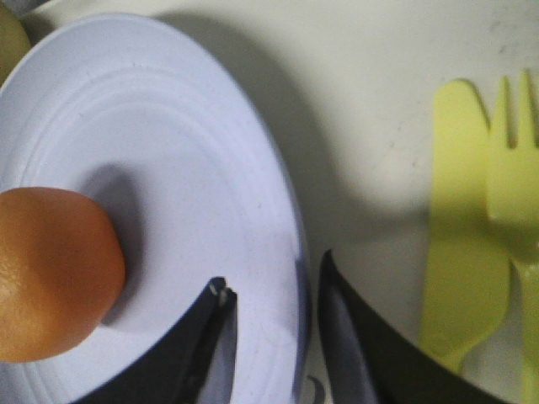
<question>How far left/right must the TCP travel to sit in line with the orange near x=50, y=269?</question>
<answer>left by 3.3 in</answer>
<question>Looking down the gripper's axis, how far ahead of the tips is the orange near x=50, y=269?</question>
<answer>1.4 in</answer>
